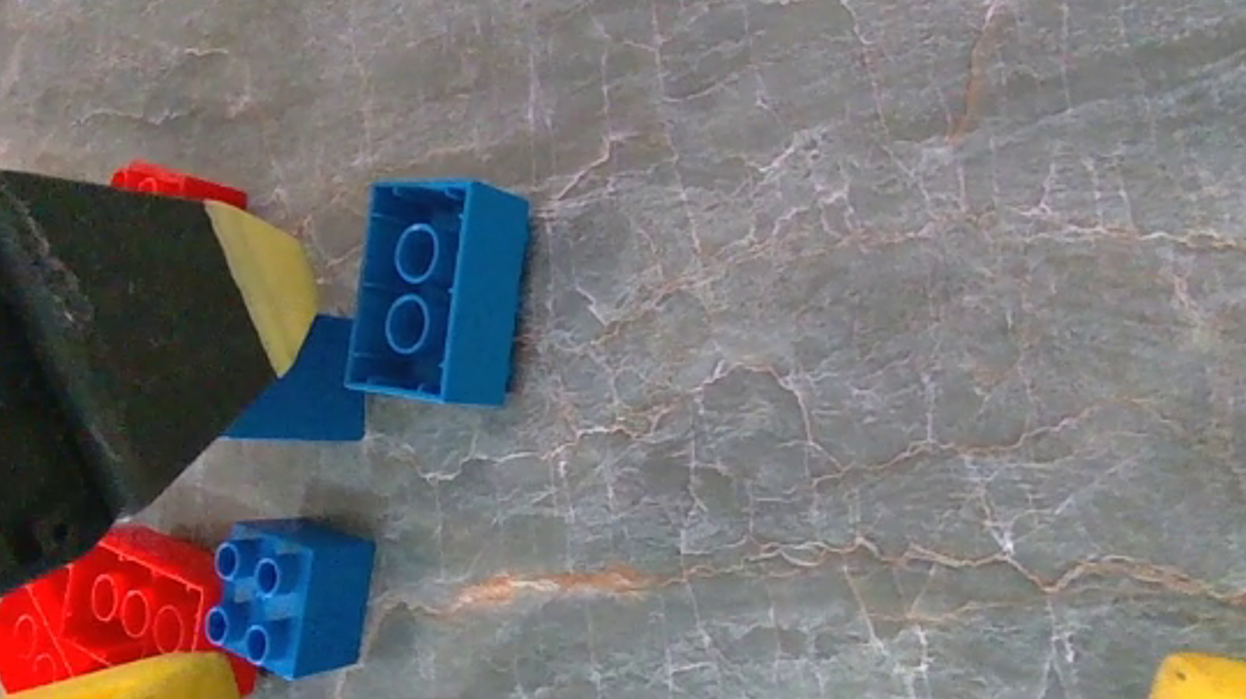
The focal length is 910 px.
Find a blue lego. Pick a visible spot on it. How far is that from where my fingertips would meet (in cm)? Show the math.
Where the fingertips would meet: at (693, 698), depth: about 9.3 cm
Blue lego: at (446, 241), depth: about 19.7 cm
Ahead = object depth - fingertip depth = 19.7 - 9.3 = 10.4 cm
Right of the fingertips: about -5.4 cm
Down from the fingertips: about -6.1 cm
Distance = sqrt(ahead^2 + right^2 + down^2) = sqrt(10.4^2 + (-5.4)^2 + (-6.1)^2) = 13.2 cm
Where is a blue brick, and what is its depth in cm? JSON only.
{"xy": [298, 575], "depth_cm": 21.3}
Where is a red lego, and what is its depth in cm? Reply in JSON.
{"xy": [151, 171], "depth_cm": 26.4}
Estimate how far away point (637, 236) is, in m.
0.197
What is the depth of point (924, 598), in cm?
15.9
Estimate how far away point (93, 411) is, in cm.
14.8
